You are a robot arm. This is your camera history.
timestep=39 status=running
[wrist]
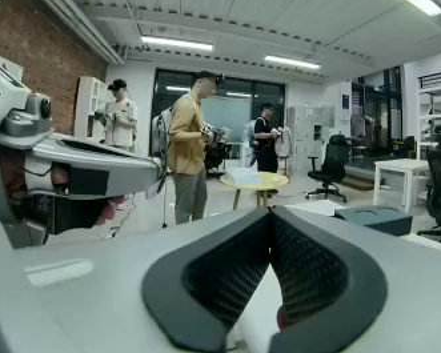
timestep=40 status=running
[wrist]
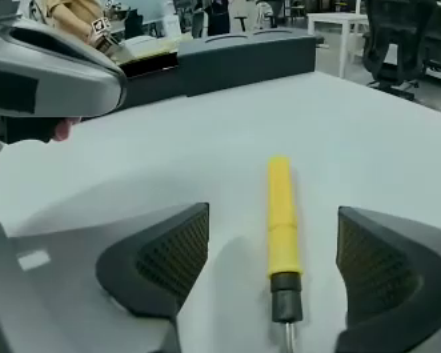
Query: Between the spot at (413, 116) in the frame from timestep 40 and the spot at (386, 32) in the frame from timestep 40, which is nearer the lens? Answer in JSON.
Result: {"answer": "spot at (413, 116) in the frame from timestep 40"}
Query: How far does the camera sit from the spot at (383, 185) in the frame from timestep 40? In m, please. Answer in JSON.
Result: {"answer_m": 0.14}
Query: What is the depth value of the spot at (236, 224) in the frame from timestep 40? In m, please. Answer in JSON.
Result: {"answer_m": 0.16}
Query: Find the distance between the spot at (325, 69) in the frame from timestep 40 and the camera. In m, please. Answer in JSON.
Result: {"answer_m": 2.18}
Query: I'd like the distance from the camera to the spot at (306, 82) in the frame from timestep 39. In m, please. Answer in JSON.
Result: {"answer_m": 4.60}
